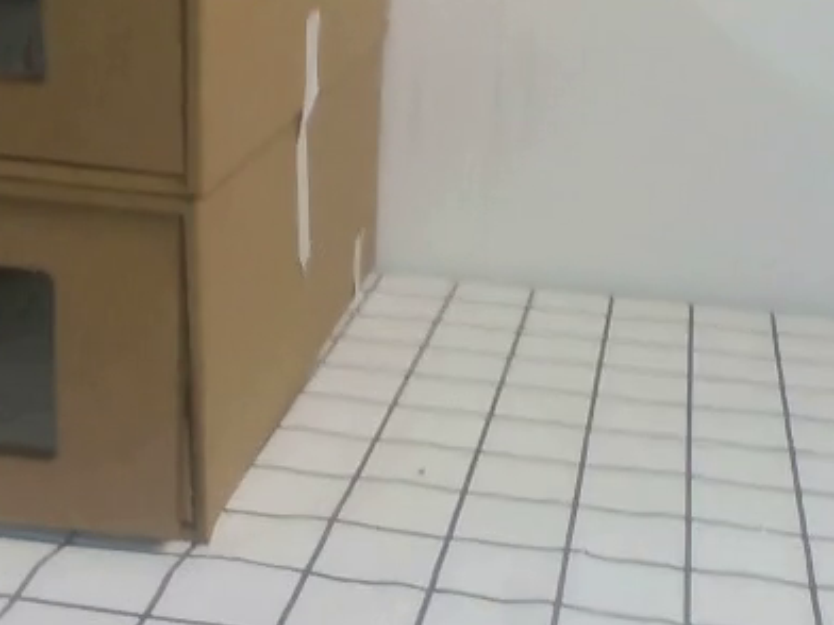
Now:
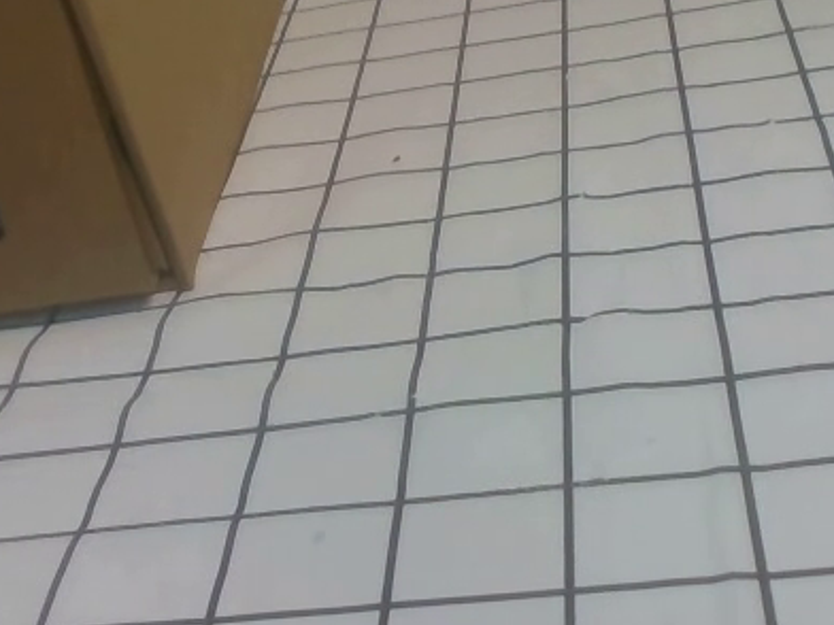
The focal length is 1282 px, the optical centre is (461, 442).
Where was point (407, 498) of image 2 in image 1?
out of view
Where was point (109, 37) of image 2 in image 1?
[206, 316]
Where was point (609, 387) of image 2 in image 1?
out of view
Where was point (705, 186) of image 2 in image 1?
[694, 572]
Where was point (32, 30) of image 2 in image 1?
[142, 295]
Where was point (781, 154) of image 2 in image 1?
[767, 561]
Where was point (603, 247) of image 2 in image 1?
[593, 606]
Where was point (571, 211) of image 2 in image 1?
[570, 563]
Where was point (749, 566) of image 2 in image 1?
out of view
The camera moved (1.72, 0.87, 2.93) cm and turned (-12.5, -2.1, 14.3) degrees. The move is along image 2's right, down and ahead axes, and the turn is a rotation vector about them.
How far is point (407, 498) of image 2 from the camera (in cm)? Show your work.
Same point in image 1: out of view, so can't triangulate
Depth ≈ 35.3 cm
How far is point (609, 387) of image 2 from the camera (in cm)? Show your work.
Same point in image 1: out of view, so can't triangulate
Depth ≈ 37.4 cm
